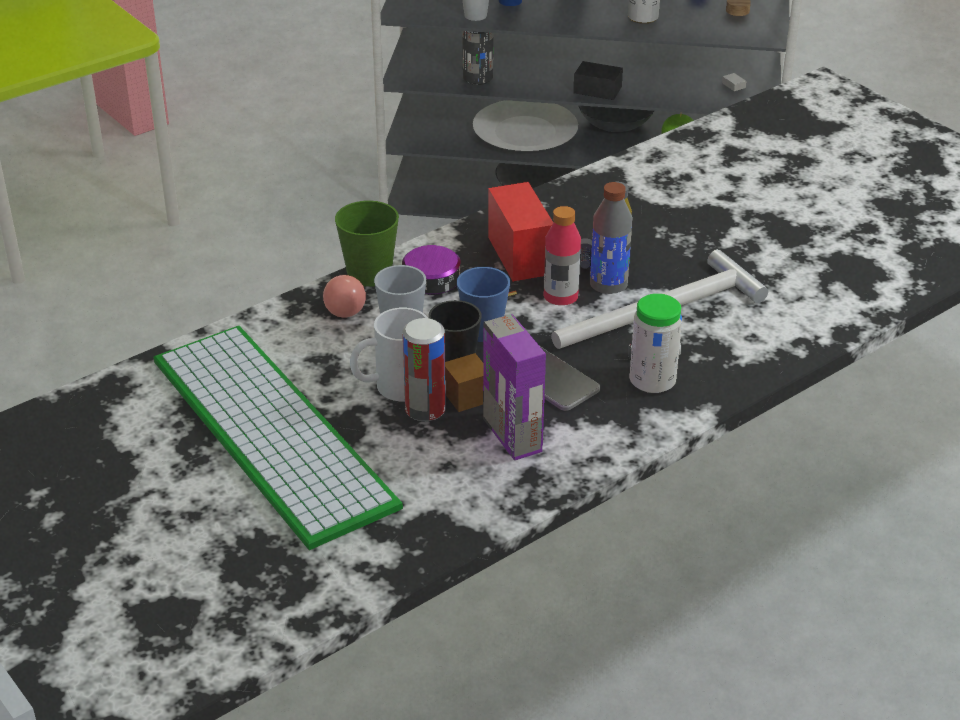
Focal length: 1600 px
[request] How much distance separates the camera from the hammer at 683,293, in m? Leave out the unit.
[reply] 2.27
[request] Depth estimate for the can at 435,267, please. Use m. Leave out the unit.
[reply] 2.30
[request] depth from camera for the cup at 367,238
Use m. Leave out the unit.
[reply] 2.26
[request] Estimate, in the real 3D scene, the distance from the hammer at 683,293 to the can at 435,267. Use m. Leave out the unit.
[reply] 0.36
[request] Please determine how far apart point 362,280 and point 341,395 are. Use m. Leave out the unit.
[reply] 0.25
